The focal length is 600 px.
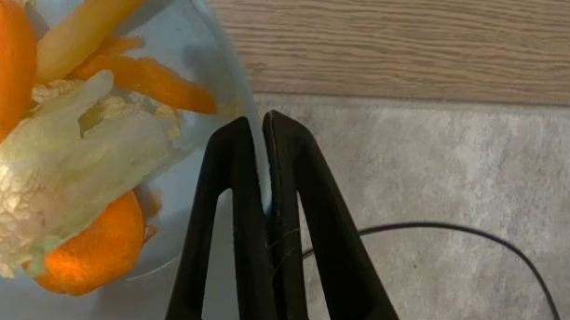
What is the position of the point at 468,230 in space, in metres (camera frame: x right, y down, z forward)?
(0.230, 0.090, 0.796)

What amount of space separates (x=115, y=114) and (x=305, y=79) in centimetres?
55.5

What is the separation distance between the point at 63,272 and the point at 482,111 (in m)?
0.68

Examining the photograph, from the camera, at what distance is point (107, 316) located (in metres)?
0.15

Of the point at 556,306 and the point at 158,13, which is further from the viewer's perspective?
the point at 556,306

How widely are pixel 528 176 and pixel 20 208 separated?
753 mm

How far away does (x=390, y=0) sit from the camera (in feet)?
2.21

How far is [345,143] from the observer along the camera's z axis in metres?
0.71

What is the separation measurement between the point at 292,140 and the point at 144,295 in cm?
6.7

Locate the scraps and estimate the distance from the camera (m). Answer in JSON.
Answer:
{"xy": [42, 133], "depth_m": 0.129}

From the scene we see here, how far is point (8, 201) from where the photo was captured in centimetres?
13.3

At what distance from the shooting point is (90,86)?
0.425ft

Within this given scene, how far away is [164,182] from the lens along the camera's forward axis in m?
0.14

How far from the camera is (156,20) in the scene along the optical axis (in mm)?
134

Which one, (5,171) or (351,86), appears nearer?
(5,171)

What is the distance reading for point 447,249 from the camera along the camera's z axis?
2.622 ft

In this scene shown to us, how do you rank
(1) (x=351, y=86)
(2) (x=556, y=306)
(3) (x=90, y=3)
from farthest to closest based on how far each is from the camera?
1. (2) (x=556, y=306)
2. (1) (x=351, y=86)
3. (3) (x=90, y=3)

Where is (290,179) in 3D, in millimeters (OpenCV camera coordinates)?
(0, 3, 102)
